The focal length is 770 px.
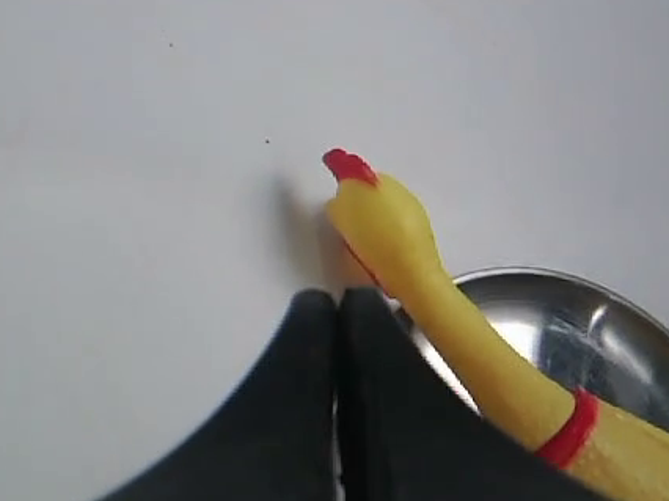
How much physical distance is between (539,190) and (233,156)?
0.177m

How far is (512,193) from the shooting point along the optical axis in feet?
1.438

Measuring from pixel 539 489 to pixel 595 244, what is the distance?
0.403 meters

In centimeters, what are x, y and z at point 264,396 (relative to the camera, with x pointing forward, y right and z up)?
(8.5, -0.8, -1.6)

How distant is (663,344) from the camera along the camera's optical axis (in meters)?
0.421

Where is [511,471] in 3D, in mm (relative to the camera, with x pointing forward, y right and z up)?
(71, 15, -19)

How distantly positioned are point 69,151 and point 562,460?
0.257m

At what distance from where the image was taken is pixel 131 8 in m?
0.408

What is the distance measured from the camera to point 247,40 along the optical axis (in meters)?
0.426

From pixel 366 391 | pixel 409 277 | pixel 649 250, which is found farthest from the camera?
pixel 649 250

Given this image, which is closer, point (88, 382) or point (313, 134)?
point (88, 382)

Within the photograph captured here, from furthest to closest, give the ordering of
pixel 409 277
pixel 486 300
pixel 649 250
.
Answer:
1. pixel 649 250
2. pixel 486 300
3. pixel 409 277

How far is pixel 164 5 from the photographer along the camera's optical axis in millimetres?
416

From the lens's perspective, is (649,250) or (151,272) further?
(649,250)

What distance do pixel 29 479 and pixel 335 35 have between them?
0.275 m

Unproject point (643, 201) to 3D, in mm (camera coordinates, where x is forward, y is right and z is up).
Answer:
(468, 185, 30)

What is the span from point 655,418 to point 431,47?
236mm

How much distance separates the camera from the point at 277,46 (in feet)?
1.411

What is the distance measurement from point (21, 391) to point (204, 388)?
7.8 centimetres

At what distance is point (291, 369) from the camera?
0.092m

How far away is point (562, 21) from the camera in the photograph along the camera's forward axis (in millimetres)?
491

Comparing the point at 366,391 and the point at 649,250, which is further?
the point at 649,250

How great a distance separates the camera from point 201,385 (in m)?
0.363
